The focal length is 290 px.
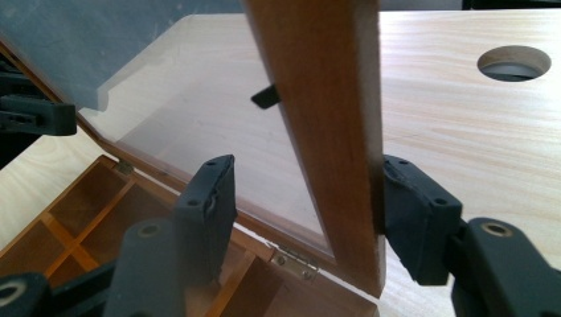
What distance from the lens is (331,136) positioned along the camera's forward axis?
61 millimetres

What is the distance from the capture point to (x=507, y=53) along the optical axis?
25.7 cm

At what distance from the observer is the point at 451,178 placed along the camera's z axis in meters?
0.20

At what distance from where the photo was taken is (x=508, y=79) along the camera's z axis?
24.3 centimetres

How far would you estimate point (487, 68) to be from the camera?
25.7cm

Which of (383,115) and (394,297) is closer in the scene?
(394,297)

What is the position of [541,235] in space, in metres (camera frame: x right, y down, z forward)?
(0.149, 0.044, 0.163)

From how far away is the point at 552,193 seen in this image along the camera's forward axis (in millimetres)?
175

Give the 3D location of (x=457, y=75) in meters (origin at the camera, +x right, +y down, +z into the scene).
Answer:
(0.158, -0.074, 0.255)

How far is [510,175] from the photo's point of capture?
7.45 inches

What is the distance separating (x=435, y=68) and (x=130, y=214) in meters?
0.30

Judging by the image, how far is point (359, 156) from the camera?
0.201 ft

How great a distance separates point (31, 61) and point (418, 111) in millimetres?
300

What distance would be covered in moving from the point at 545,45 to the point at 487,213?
0.576ft

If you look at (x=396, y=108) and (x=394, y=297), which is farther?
(x=396, y=108)

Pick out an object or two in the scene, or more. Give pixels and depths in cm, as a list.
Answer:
- rail (324, 99): 5.4 cm
